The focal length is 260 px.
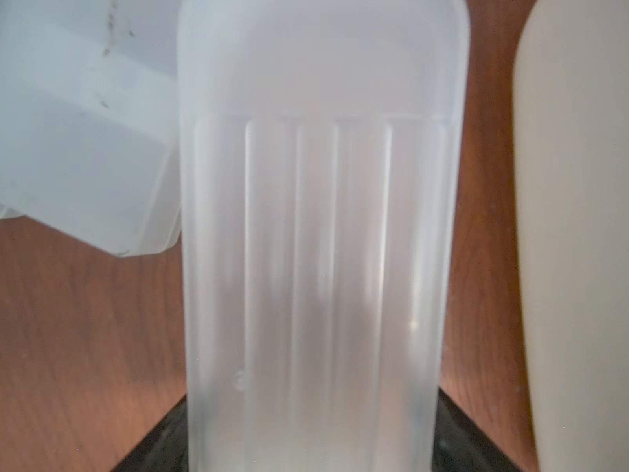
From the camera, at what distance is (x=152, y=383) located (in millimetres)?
129

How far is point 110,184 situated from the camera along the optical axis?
0.309ft

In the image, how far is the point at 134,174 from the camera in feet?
0.307

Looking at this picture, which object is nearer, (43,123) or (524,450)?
(43,123)

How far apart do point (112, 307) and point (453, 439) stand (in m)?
0.146

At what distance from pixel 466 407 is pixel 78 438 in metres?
0.194

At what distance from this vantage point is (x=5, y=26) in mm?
92

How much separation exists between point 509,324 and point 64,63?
197mm

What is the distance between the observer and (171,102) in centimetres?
9.2

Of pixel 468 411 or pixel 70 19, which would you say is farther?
pixel 468 411

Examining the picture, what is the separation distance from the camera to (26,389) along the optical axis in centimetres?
13.0

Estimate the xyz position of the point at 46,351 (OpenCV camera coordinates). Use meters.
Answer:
(-0.132, 0.053, 0.128)

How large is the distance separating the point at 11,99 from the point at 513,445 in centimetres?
24.3

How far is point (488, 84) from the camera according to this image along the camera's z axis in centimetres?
10.8

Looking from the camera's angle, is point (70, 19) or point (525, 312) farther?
point (525, 312)

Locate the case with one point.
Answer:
(316, 246)

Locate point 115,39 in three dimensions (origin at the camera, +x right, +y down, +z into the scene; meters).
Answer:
(-0.068, -0.063, 0.092)

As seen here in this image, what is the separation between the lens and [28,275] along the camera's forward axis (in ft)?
0.408
